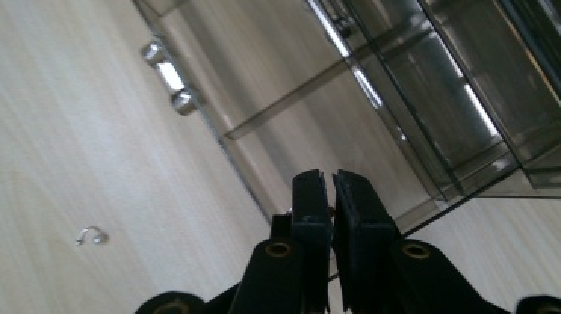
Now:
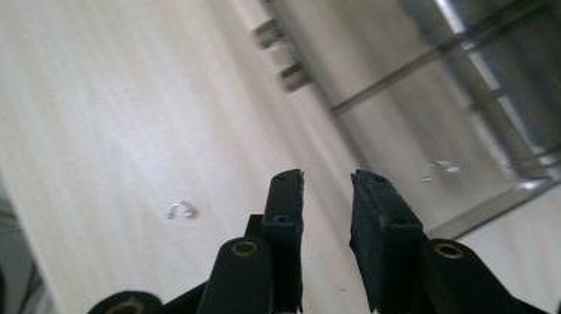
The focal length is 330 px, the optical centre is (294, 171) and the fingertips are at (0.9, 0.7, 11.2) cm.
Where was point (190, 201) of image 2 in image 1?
[99, 226]
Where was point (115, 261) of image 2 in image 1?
[22, 293]
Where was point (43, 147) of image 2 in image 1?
out of view
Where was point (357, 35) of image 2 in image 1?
[270, 44]
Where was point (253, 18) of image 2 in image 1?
[145, 33]
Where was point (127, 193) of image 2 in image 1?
[31, 220]
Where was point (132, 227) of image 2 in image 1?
[39, 255]
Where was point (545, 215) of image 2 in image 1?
[461, 226]
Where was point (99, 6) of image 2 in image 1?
out of view
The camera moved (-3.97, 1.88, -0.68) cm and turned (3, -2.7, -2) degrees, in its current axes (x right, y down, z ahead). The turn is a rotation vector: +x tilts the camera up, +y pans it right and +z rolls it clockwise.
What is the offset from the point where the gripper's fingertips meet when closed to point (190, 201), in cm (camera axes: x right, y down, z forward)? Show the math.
In image 1: (99, 226)
Lens distortion: small
Without the rotation = (99, 226) rotated by (-3, 2.7, 2) degrees = (116, 236)
Disparity in x = 116 − 190 = -74 px
Pixels from centre = 116 − 294 = -178 px
Depth = (focal length × move right − pixels from centre × move ahead) ÷ disparity = (330 × (-3.97) − (-178) × (-0.68)) ÷ (-74) = (-1310.1 − 121.04) ÷ (-74) = -1431.14 ÷ (-74) = 19.3 cm
Right of the camera = (x − centre x) × depth ÷ focal length = (190 − 294) × 19.3 ÷ 330 = -6.1 cm
Down from the camera = (y − centre y) × depth ÷ focal length = (201 − 171) × 19.3 ÷ 330 = 1.8 cm
From the fingertips = (right, down, depth) − fingertips = (-6.1, 1.8, 19.3) − (0.9, 0.7, 11.2) = (-7.0, 1.1, 8.1) cm
Would closing now pinch that exact spot? no
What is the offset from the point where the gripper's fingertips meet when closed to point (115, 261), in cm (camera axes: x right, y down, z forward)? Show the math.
In image 1: (22, 293)
Lens distortion: small
Without the rotation = (22, 293) rotated by (-3, 2.7, 2) degrees = (38, 299)
Disparity in x = 38 − 115 = -77 px
Pixels from centre = 38 − 294 = -256 px
Depth = (focal length × move right − pixels from centre × move ahead) ÷ disparity = (330 × (-3.97) − (-256) × (-0.68)) ÷ (-77) = (-1310.1 − 174.08) ÷ (-77) = -1484.18 ÷ (-77) = 19.3 cm
Right of the camera = (x − centre x) × depth ÷ focal length = (115 − 294) × 19.3 ÷ 330 = -10.5 cm
Down from the camera = (y − centre y) × depth ÷ focal length = (261 − 171) × 19.3 ÷ 330 = 5.3 cm
From the fingertips = (right, down, depth) − fingertips = (-10.5, 5.3, 19.3) − (0.9, 0.7, 11.2) = (-11.4, 4.6, 8.1) cm
Would closing now pinch that exact spot? no
